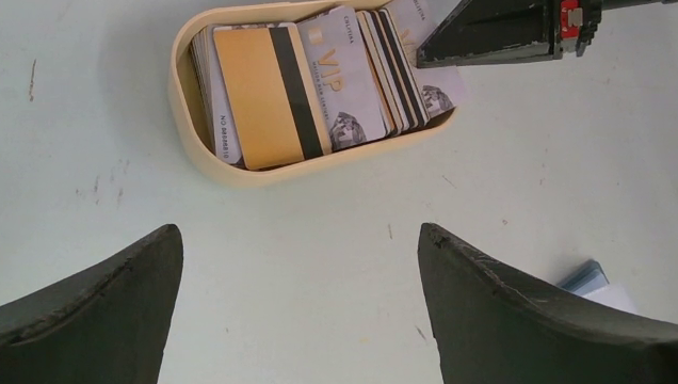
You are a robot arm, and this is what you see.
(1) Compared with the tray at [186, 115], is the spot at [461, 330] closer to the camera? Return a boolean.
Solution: true
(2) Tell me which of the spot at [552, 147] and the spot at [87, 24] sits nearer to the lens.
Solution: spot at [87, 24]
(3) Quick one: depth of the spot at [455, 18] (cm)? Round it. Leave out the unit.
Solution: 29
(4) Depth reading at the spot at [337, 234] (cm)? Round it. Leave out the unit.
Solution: 31
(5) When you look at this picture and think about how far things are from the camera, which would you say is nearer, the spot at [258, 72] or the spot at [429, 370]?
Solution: spot at [258, 72]
